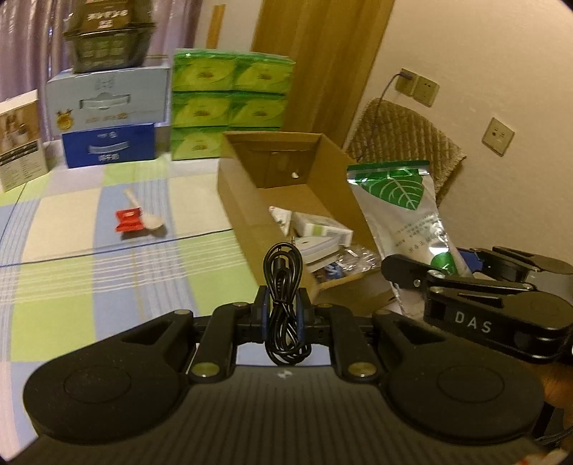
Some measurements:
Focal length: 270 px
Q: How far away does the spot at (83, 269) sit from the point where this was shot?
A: 12.4 in or so.
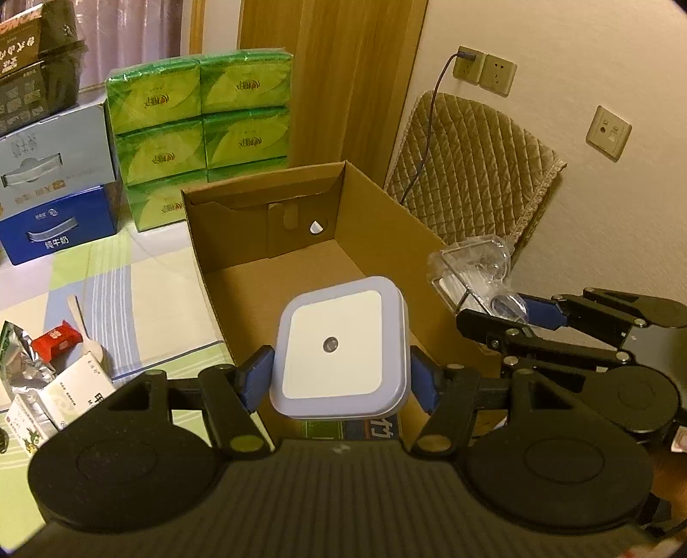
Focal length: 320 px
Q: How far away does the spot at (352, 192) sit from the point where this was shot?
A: 16.1 in or so.
